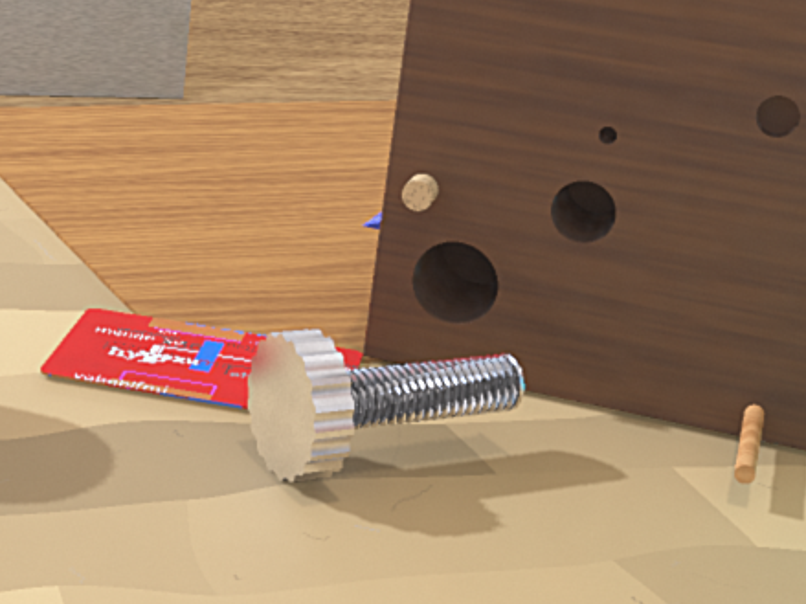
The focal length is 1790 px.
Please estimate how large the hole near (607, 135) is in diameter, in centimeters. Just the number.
0.5
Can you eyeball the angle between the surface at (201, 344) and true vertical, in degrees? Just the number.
90
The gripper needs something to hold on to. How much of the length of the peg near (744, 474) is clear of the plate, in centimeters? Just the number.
4.4
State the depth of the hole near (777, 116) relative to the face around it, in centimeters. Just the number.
0.6
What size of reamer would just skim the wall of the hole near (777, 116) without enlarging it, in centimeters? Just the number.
1.1
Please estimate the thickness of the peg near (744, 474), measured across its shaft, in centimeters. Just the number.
0.5
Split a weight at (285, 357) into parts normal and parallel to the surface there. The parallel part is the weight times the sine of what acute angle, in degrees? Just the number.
90
